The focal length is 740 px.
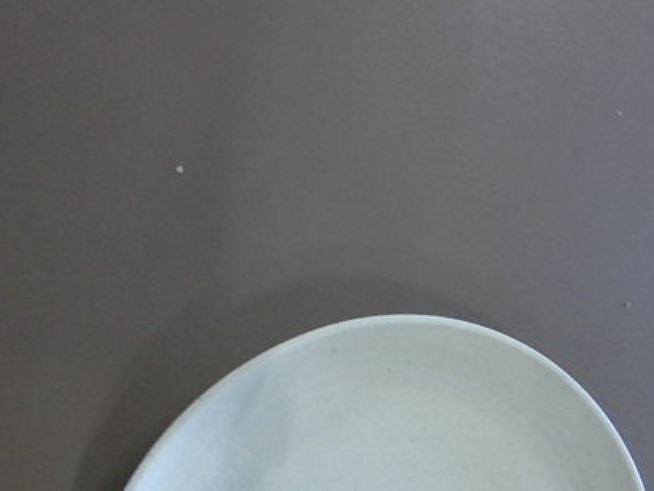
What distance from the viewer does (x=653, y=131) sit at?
1.028ft

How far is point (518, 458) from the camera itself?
0.277 meters

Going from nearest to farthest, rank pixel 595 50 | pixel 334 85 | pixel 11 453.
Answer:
pixel 11 453
pixel 334 85
pixel 595 50

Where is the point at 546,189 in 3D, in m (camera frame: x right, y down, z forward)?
(0.090, -0.023, 0.301)

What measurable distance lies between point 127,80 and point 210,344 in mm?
98

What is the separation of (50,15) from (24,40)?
0.50 inches

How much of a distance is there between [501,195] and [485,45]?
0.202ft

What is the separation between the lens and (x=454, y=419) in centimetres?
27.6

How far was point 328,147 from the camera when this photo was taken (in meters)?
0.285

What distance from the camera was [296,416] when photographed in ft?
0.860

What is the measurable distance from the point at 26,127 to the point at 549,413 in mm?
213

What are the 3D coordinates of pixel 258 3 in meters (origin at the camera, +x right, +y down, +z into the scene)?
(-0.025, -0.090, 0.286)

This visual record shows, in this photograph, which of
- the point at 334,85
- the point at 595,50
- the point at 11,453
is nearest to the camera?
the point at 11,453

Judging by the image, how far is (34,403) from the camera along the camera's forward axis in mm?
255

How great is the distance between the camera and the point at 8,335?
257 millimetres

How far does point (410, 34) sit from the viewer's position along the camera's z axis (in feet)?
0.974

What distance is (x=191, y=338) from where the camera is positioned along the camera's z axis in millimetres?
267

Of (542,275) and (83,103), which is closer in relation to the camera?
(83,103)

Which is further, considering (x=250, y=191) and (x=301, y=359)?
(x=250, y=191)

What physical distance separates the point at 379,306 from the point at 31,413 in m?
0.126

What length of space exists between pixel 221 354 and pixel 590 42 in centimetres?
20.0

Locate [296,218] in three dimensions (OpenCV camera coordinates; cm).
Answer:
(-1.1, -1.0, 27.9)

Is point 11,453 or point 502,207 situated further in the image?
point 502,207
